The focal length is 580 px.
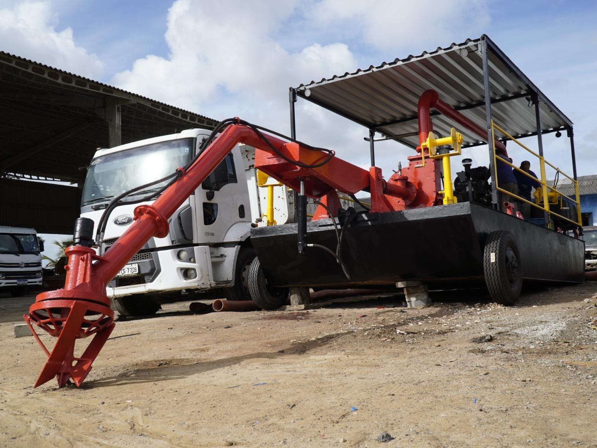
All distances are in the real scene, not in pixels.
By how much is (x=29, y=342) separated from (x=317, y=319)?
318 centimetres

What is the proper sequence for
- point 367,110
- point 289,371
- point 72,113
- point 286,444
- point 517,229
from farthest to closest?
point 72,113 > point 367,110 > point 517,229 > point 289,371 > point 286,444

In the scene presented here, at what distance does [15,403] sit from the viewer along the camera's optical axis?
3642 millimetres

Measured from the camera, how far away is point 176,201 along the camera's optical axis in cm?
462

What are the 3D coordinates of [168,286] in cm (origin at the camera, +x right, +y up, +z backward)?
(-170, -82, -766)

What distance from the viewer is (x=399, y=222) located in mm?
6278

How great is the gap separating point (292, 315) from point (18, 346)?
302 centimetres

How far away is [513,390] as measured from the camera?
10.2 ft

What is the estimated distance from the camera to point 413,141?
10.9 m

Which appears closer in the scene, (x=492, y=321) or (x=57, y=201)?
(x=492, y=321)

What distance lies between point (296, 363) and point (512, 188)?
4869 millimetres

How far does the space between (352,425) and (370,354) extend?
1779mm

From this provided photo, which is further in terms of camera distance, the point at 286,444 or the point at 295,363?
the point at 295,363

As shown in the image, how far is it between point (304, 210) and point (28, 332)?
12.7 feet

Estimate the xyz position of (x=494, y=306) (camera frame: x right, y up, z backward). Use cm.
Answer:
(219, -93, -646)

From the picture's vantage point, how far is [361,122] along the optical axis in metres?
9.77

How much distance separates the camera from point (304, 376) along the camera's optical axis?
3.77m

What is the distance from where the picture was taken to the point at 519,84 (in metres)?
8.42

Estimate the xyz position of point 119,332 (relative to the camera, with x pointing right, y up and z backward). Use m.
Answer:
(-2.07, -1.25, -6.74)

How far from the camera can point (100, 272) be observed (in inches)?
157

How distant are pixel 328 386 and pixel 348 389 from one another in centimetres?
16

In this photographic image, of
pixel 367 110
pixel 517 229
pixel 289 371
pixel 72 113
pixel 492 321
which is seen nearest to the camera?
pixel 289 371

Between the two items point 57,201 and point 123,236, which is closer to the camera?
point 123,236
